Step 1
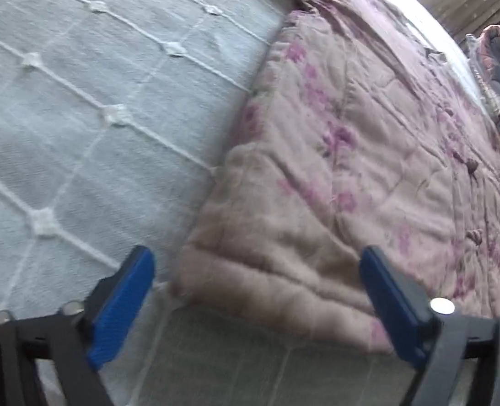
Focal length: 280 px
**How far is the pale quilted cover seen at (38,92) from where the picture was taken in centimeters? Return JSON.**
{"result_cm": 11.3}

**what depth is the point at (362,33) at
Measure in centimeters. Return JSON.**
{"result_cm": 25.1}

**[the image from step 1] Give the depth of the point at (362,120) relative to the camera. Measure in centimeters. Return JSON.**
{"result_cm": 18.4}

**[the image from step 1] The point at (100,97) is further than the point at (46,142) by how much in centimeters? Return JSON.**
{"result_cm": 2.1}

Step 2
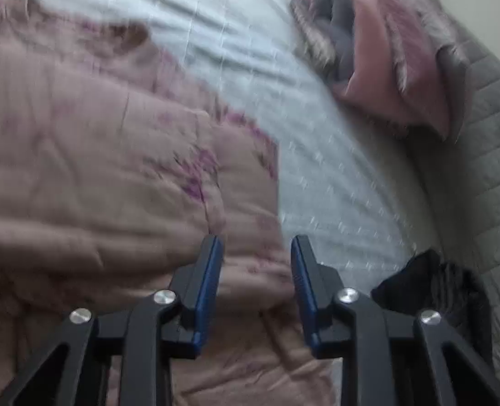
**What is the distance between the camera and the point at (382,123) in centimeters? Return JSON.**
{"result_cm": 86.4}

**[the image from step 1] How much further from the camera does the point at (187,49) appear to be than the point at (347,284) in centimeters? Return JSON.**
{"result_cm": 3.6}

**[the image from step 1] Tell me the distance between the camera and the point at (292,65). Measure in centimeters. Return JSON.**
{"result_cm": 16.5}

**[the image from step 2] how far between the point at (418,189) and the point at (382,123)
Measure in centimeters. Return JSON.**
{"result_cm": 26.3}

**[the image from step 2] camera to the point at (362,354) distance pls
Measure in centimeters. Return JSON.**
{"result_cm": 5.9}

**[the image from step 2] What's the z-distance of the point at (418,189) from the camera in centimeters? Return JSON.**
{"result_cm": 84.4}

